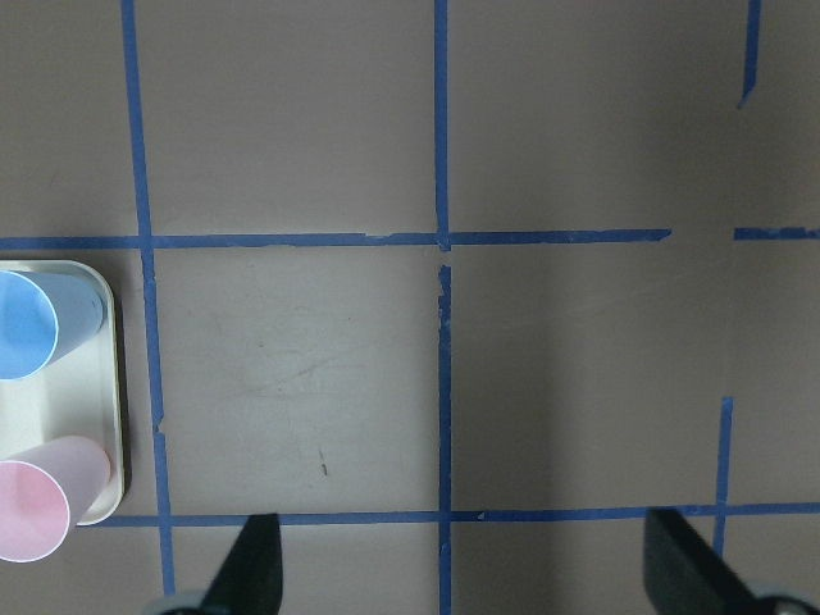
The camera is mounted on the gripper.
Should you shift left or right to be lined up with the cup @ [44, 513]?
left
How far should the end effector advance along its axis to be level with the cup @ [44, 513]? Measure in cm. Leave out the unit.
29
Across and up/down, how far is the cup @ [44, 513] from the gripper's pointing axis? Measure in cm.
left: 31, down: 14
